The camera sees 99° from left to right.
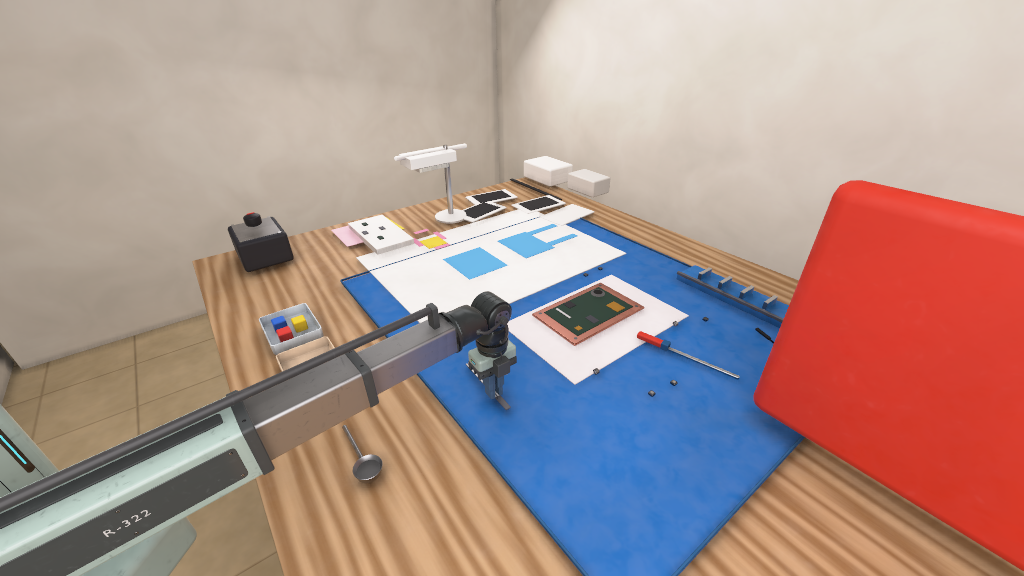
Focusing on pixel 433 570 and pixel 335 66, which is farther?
pixel 335 66

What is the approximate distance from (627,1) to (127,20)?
7.527 ft

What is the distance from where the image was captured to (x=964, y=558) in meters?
0.719

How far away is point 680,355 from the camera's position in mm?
1130

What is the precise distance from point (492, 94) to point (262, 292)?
2369mm

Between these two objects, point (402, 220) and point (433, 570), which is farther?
point (402, 220)

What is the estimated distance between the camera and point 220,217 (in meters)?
2.479

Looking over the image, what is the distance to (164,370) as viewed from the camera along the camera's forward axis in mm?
2222

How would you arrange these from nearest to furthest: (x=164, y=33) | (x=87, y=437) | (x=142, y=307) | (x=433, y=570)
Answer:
1. (x=433, y=570)
2. (x=87, y=437)
3. (x=164, y=33)
4. (x=142, y=307)

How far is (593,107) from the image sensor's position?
2.550 meters

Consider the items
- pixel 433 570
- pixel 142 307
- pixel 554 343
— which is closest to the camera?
pixel 433 570

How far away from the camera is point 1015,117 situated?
1.302m

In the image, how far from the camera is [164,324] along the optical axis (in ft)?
8.314

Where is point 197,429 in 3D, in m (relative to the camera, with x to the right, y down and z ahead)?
(-0.420, 0.189, 0.587)

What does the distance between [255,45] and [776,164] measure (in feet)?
8.439

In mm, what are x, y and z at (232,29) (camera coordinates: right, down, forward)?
(-1382, -1278, 2170)

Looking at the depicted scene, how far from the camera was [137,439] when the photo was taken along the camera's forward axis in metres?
0.543

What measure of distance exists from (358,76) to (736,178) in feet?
7.102

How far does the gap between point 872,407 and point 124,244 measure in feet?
10.023

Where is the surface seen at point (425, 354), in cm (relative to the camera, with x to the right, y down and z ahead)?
(-15.2, 11.7, 77.3)

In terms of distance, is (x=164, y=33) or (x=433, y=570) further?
(x=164, y=33)

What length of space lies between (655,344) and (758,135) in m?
1.281

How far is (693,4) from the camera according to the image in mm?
1923
